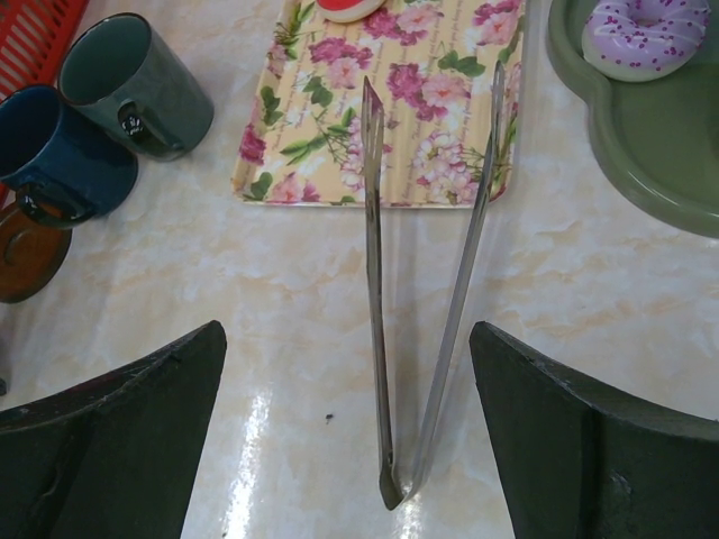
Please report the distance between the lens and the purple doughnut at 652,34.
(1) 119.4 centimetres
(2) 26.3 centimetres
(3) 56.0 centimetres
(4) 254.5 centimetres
2
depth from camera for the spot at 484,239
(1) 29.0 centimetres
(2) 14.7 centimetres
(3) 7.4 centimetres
1
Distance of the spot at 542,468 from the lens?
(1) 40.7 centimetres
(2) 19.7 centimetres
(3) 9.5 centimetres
3
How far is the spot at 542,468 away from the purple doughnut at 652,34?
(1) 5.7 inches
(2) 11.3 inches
2
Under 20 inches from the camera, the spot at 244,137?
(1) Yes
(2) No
1
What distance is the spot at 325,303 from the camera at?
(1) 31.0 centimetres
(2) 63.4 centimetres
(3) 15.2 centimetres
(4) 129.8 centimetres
1
